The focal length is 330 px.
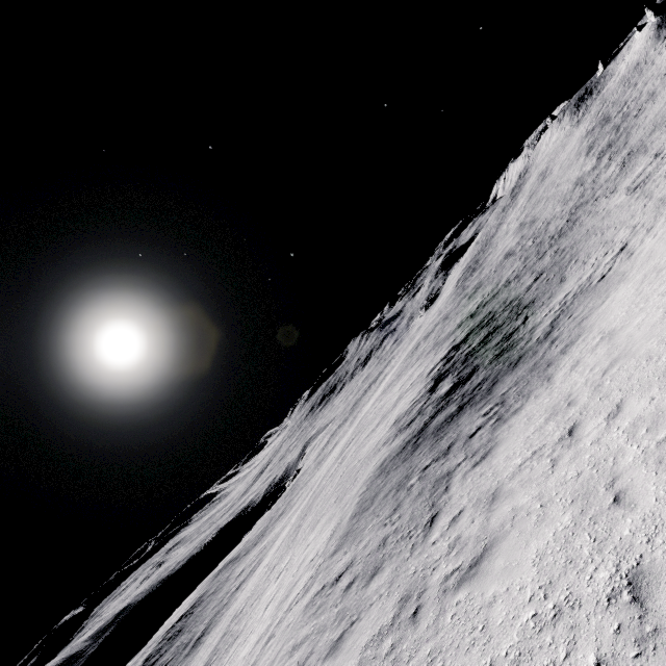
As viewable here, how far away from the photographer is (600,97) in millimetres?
69500

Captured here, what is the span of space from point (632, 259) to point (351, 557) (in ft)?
53.0

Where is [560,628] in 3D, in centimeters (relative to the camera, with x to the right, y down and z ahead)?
(254, 330, 372)

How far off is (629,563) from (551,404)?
6054mm

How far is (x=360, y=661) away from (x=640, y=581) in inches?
212

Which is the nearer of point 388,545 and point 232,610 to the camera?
point 388,545

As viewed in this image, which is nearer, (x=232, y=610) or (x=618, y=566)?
(x=618, y=566)

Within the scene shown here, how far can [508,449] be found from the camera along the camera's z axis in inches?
347

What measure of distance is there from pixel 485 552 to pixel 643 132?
45.7 m

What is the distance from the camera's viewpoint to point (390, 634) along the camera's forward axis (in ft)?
20.6

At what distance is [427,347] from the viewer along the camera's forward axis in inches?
1656

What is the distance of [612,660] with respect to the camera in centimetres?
306

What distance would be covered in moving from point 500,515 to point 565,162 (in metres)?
74.6

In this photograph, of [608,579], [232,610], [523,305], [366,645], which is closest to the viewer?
[608,579]

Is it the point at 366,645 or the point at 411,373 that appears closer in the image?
the point at 366,645

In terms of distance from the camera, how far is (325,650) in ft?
25.8

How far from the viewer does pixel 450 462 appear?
36.9 feet

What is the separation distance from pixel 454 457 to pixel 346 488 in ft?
35.6

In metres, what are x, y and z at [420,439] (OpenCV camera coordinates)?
(4.13, 5.01, 15.65)

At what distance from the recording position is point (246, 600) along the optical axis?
2905 cm

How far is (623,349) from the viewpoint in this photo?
805 centimetres

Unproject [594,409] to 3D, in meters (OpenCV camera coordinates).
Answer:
(5.48, 1.60, 6.97)

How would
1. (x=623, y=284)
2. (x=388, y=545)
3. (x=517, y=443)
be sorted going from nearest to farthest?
1. (x=517, y=443)
2. (x=388, y=545)
3. (x=623, y=284)
